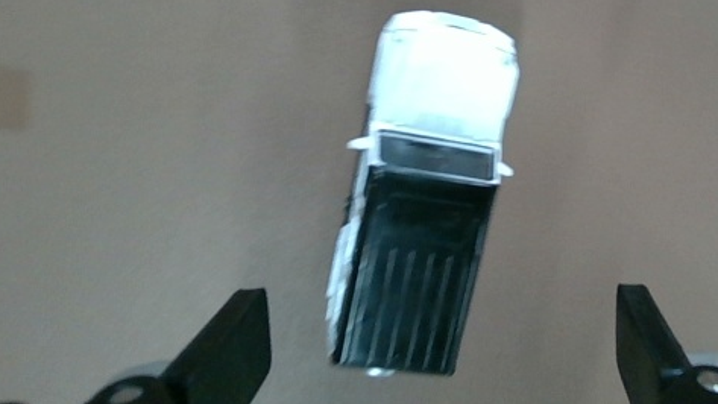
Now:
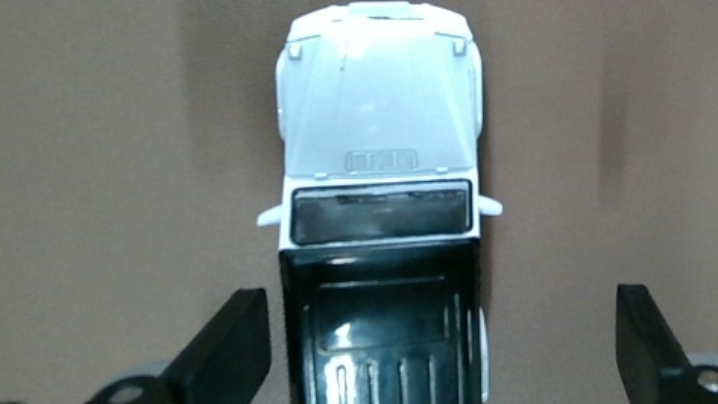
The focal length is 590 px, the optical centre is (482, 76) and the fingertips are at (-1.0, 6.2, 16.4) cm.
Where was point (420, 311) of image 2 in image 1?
[450, 223]
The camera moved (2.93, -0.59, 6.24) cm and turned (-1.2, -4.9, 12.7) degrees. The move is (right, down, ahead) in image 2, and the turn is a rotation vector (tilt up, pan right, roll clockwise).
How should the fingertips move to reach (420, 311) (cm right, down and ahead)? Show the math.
Same point in image 1: (450, 223)
Lens distortion: small
Corrected for the turn = (450, 223) rotated by (1.2, 4.9, -12.7) degrees = (532, 208)
Disparity in x = 532 - 420 = 112 px
Pixels from centre = 532 - 482 = 50 px
Depth = (focal length * move right - pixels from centre * move ahead) / disparity = (590 * 2.93 - 50 * 6.24) / 112 = (1728.7 - 312) / 112 = 1416.7 / 112 = 12.6 cm
Right of the camera = (x - centre x) * depth / focal length = (420 - 482) * 12.6 / 590 = -1.3 cm
Down from the camera = (y - centre y) * depth / focal length = (311 - 76) * 12.6 / 590 = 5.0 cm
Offset = (right, down, depth) - fingertips = (-1.3, 5.0, 12.6) - (-1.0, 6.2, 16.4) = (-0.3, -1.2, -3.8) cm
Would the fingertips close on that exact spot? maybe
